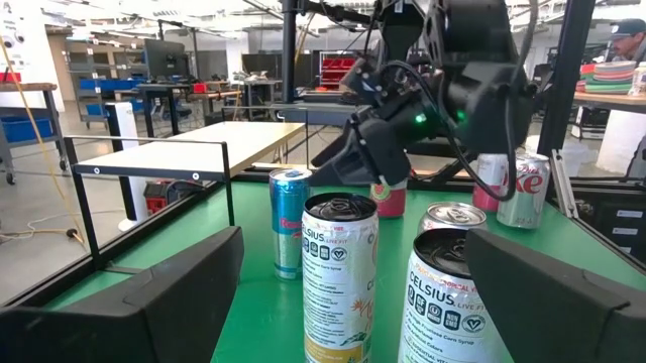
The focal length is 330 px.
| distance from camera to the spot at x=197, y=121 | 4.405 meters |
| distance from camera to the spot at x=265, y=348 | 0.309 meters |
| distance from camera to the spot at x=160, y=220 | 0.563 meters |
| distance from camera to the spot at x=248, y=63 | 4.426 meters |
